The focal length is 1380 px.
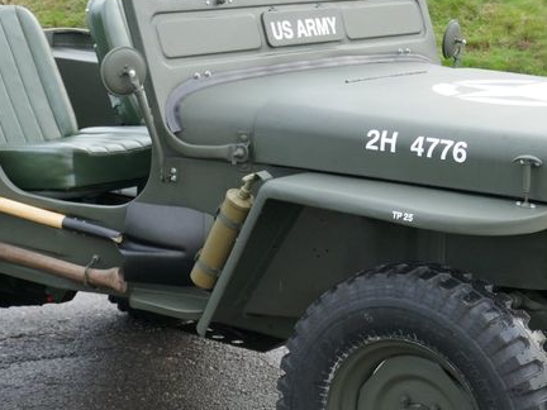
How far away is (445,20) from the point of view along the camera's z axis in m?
12.9

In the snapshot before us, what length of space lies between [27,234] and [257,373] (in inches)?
47.4

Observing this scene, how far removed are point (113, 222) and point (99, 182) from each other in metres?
0.38

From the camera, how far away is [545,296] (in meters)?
3.73

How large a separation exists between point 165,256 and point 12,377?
138 centimetres

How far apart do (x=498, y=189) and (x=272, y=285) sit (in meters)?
0.84

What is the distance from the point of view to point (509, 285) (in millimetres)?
3659

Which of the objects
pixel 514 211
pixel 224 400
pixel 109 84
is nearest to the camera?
pixel 514 211

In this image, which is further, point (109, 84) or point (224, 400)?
point (224, 400)

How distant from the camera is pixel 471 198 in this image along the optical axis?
3497mm

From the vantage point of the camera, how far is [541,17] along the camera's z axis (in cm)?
1276

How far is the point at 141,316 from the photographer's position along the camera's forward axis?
5763mm

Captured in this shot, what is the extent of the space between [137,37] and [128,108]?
1159 millimetres

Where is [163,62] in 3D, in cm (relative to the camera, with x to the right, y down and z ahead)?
(-33, -43, 421)

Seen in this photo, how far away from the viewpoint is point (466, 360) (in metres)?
3.37

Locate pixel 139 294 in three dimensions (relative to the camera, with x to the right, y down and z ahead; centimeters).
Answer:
(-41, 27, 421)

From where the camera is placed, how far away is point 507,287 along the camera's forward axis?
3.72 m

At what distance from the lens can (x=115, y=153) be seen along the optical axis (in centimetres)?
456

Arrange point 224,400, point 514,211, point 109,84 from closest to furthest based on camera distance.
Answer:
1. point 514,211
2. point 109,84
3. point 224,400

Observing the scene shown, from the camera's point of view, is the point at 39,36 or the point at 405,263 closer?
the point at 405,263

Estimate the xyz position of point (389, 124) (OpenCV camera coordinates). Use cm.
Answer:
(31, -21, 368)

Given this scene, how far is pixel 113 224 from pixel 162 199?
0.21 metres

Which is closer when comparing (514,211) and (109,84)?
(514,211)
